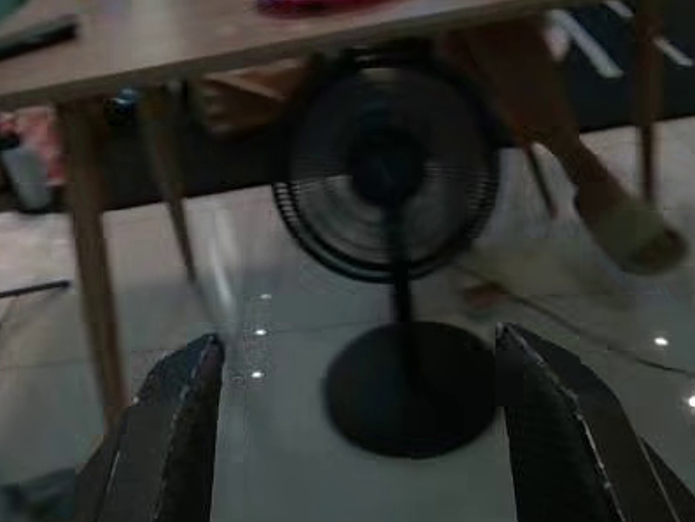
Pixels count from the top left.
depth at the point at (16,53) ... 83.7 centimetres
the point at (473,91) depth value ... 92.3 centimetres
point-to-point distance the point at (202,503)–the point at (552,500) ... 4.4 centimetres
